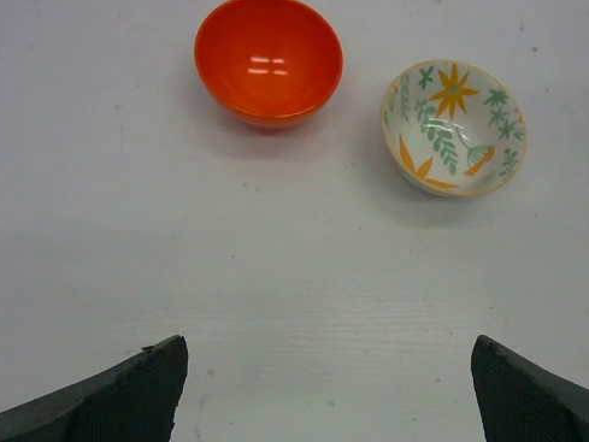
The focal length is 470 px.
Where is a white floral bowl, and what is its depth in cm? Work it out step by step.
Position in the image: (453, 124)
Edges: (421, 63), (486, 191)
Size in the image = √((486 - 421)² + (191 - 63)²) = 144 px
True size ≈ 11.7 cm
Depth = focal length × true size / size in the image = 470 × 11.7 / 144 = 38.2 cm
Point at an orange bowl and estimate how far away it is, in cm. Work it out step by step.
Position in the image: (268, 53)
Edges: (196, 63), (342, 63)
Size in the image = 342 - 196 = 146 px
True size ≈ 11.2 cm
Depth = focal length × true size / size in the image = 470 × 11.2 / 146 = 36.1 cm
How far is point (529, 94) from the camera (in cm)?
45.5
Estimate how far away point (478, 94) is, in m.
0.396
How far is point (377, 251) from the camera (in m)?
0.391
